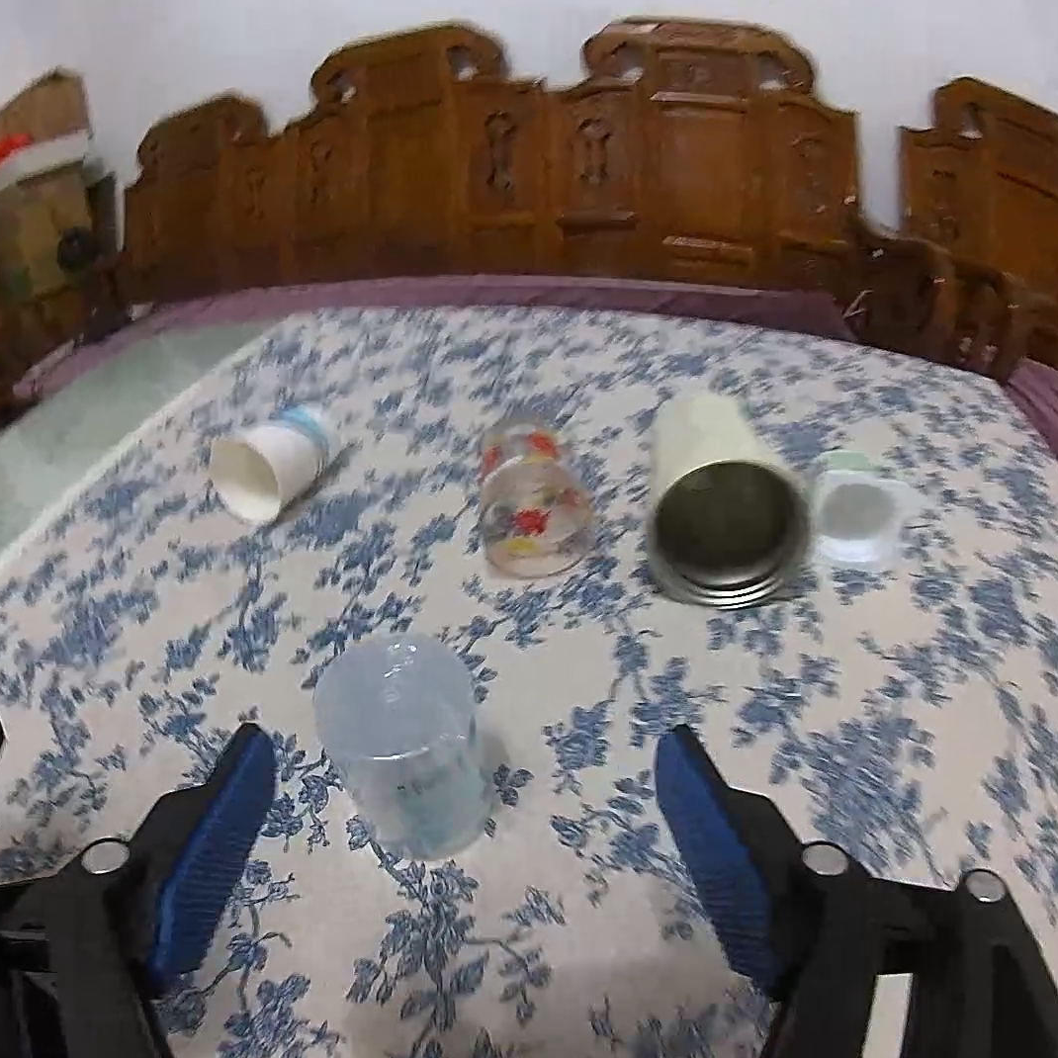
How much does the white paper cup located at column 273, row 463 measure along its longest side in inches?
3.9
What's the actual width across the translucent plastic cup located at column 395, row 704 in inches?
1.9
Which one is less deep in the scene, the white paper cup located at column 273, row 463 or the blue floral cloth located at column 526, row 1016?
blue floral cloth
